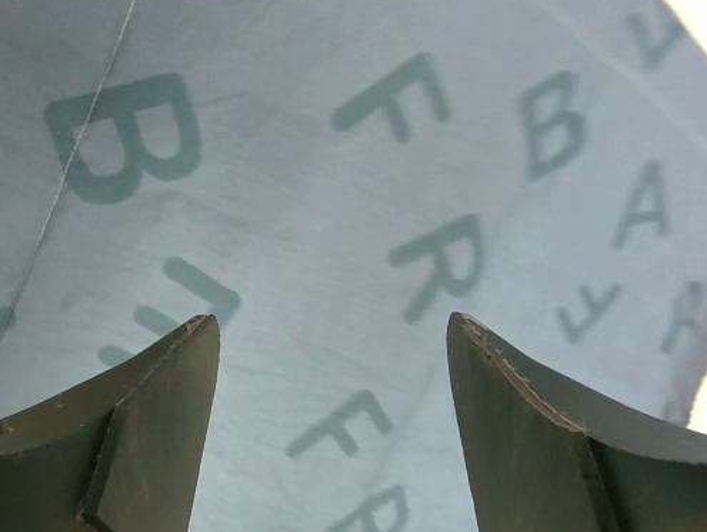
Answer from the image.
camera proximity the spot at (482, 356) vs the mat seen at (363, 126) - The spot at (482, 356).
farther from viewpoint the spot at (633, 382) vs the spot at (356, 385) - The spot at (633, 382).
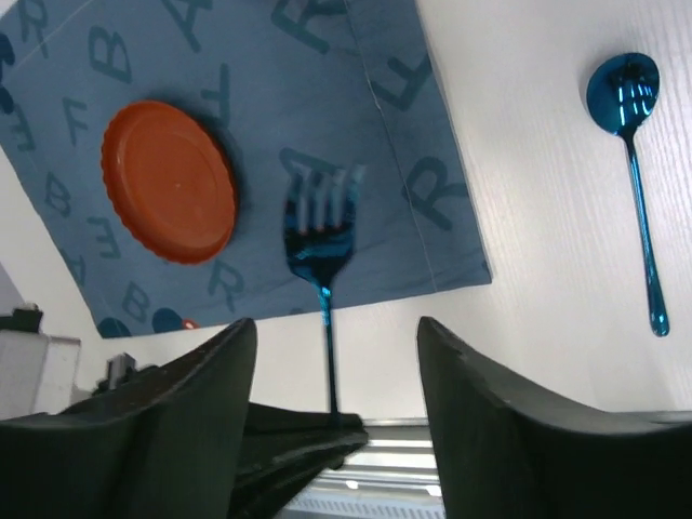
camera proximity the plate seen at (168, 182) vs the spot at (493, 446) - The spot at (493, 446).
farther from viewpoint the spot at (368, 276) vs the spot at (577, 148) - The spot at (368, 276).
